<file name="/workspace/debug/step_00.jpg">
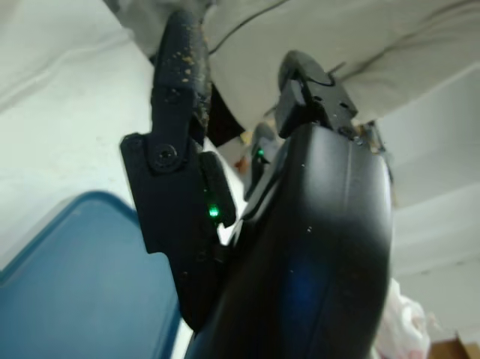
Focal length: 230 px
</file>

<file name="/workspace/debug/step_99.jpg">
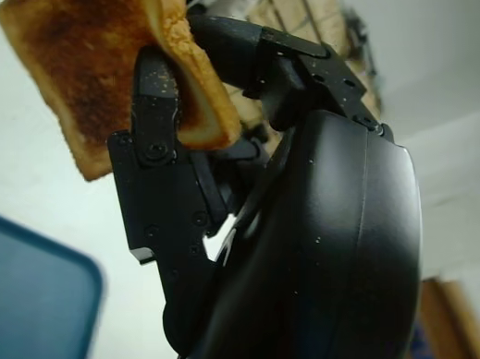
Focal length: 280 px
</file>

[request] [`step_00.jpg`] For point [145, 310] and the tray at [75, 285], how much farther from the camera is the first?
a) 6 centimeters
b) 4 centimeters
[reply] b
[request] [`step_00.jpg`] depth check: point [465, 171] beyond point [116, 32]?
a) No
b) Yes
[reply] b
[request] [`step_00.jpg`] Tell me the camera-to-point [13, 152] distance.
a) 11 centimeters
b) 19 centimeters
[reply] b
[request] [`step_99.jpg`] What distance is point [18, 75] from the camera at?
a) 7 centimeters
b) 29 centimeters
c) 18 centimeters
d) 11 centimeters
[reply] b
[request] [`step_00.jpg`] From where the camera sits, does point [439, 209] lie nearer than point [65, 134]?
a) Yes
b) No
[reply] b
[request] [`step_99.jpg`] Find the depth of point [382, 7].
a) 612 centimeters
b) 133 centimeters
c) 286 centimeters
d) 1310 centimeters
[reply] c
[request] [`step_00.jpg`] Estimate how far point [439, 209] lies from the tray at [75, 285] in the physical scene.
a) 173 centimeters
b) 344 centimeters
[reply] b
